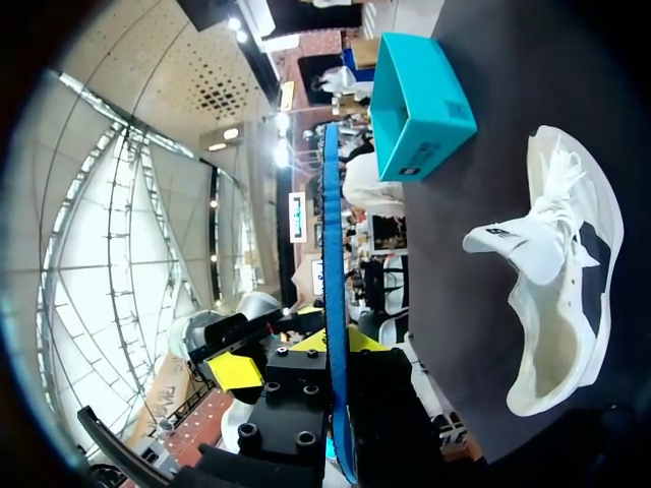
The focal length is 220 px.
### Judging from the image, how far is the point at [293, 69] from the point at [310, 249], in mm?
5374 mm

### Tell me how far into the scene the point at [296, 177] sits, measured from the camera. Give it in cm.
Somewhere near 574.7 cm.

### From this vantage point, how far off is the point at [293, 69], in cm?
Its depth is about 433.2 cm.

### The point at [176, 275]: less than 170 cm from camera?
Nope

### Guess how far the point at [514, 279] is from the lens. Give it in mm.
It's 253 mm away.

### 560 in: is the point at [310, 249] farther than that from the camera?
Nope

